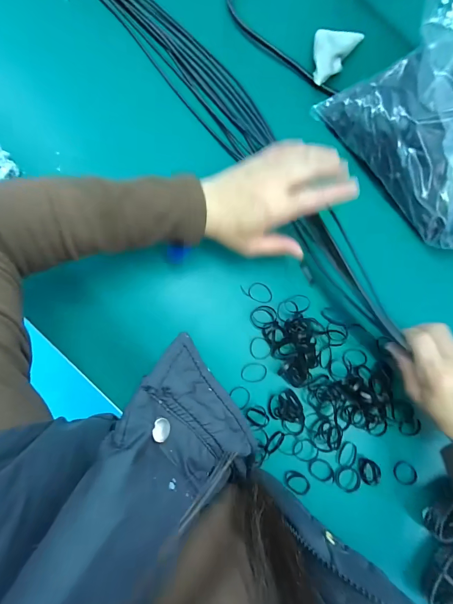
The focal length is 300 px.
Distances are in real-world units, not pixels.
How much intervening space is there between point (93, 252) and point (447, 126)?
15.16 inches

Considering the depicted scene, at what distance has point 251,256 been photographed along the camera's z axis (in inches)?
12.40

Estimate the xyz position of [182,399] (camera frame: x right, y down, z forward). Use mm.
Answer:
(-23, 50, 156)

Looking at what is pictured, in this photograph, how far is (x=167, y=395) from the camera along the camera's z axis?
0.488ft

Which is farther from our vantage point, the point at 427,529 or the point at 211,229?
the point at 427,529

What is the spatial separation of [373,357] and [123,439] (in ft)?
1.084

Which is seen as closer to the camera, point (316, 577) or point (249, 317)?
point (316, 577)

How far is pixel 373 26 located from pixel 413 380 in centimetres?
45.9

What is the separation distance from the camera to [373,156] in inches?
14.48

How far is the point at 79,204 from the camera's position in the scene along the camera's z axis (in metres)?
0.247

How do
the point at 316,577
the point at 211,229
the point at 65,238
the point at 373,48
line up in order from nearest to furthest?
the point at 316,577
the point at 65,238
the point at 211,229
the point at 373,48

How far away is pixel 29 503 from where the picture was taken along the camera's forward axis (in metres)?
0.118

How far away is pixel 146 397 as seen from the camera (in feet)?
0.461

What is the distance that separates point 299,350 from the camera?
0.355 meters

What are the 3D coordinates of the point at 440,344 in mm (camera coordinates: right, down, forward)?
(211, 42, 298)

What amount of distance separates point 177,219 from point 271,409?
0.783ft

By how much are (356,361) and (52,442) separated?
328 mm

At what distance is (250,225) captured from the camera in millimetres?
289

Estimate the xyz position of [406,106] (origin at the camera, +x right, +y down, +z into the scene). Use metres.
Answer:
(0.199, -0.216, 0.334)

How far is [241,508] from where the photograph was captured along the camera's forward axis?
0.239m

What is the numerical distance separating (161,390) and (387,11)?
54.3cm

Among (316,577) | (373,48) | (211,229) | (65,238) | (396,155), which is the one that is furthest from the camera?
(373,48)
